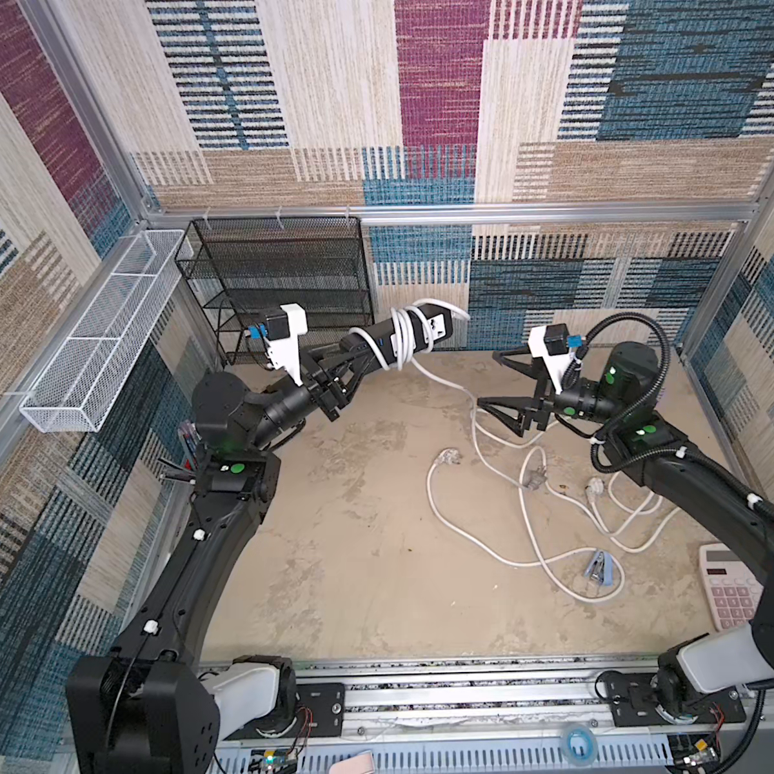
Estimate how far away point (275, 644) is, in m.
0.82
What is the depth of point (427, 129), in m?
0.85
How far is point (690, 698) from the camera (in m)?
0.66
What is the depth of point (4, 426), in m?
0.61
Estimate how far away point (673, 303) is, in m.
1.17
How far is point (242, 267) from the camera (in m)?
1.07
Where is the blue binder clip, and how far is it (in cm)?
(601, 568), 86.5 cm
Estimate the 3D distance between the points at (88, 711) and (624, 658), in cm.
75.7
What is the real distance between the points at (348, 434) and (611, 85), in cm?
80.9
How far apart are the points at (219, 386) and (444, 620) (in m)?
0.55
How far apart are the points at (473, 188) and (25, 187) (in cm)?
70.2
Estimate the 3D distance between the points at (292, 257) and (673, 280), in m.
0.86
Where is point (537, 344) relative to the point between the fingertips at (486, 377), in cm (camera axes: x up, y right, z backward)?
3.7, 5.6, 9.1
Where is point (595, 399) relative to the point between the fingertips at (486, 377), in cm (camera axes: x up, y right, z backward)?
-3.3, 14.6, 4.5
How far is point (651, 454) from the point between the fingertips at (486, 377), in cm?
24.5
